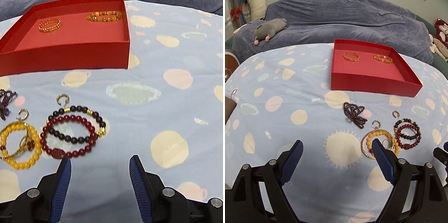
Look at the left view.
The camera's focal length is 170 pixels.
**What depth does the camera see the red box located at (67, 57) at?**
23.3 cm

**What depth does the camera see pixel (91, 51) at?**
22.5 cm

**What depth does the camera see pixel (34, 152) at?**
18.0 cm

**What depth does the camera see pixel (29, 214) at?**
5.7 cm

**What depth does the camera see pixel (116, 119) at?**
20.3 cm

